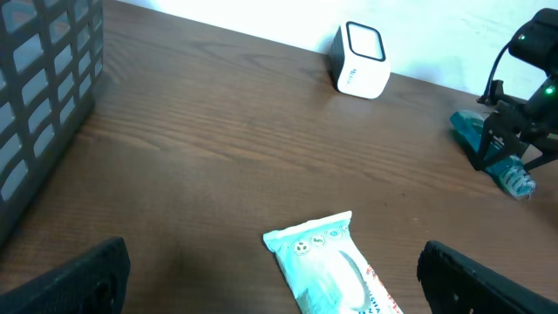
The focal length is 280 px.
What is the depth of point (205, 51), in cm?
45.4
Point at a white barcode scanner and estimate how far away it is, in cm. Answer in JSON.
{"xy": [361, 69], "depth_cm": 46.2}
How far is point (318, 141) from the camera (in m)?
0.38
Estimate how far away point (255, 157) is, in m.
0.32
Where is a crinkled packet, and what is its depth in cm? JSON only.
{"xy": [336, 284], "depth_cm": 20.5}
